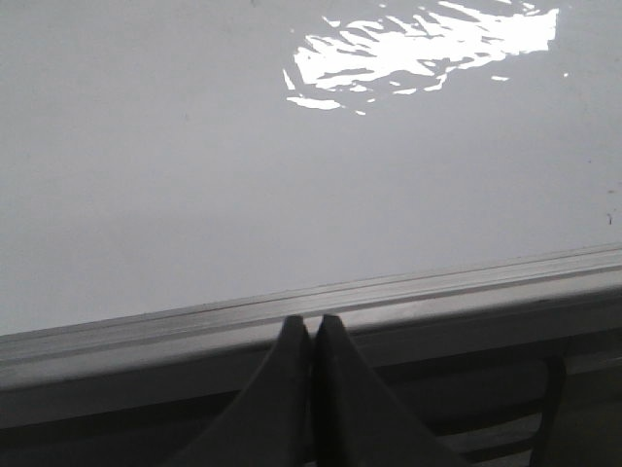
Operator: does pixel (43, 377) sit further than 84 millimetres away from the lens
Yes or no?
Robot: Yes.
Operator: How far away from the viewer does pixel (535, 51) sit (millimetres)?
Robot: 209 millimetres.
Operator: Quick one: depth of pixel (548, 109) (millimetres)?
Robot: 204 millimetres.
Operator: Is pixel (224, 210) less than 80 millimetres away from where the picture was taken? Yes or no?
Robot: No.
Operator: how far between pixel (548, 109) and pixel (371, 191)
Answer in millimetres.
Robot: 83 millimetres.
